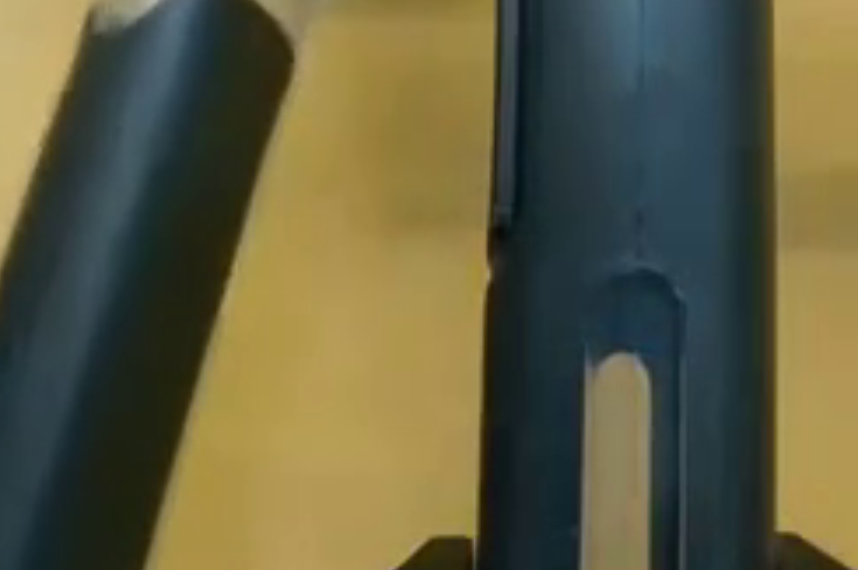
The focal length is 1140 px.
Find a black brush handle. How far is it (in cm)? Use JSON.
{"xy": [628, 281], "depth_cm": 9.3}
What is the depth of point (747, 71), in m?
0.099
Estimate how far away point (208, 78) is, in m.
0.172
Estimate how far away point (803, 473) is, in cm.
18.4
